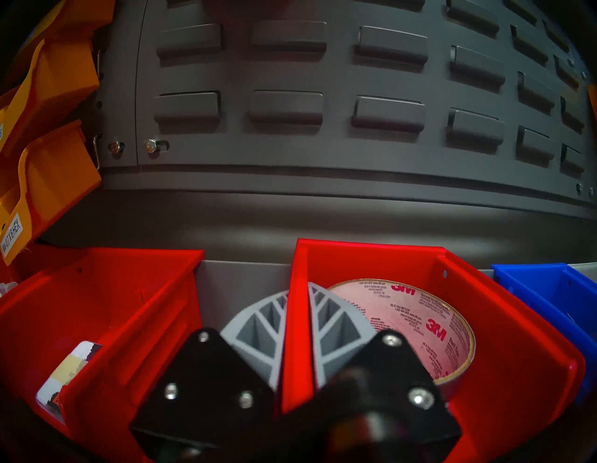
point (197, 286) vs the bright red tool box located at (497, 336) farther: Point (197, 286).
viewer distance to point (130, 204): 7 in.
3D distance between the bright red tool box located at (497, 336) and point (130, 204): 11 in.
lens-to-point (268, 182) distance: 7 in.
farther object (point (474, 412) | point (203, 425)): Point (474, 412).
estimated depth of point (282, 317): 4 in.
